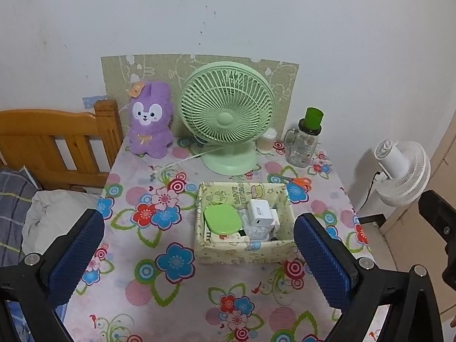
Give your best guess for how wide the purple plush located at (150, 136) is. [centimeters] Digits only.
11.7

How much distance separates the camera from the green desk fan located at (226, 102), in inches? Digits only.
18.2

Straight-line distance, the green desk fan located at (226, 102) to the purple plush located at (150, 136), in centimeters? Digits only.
28.4

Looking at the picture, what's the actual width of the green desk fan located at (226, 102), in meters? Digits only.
0.213

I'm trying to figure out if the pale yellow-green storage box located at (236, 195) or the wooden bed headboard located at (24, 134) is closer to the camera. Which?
pale yellow-green storage box

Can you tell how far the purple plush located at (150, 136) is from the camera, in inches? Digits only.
25.8

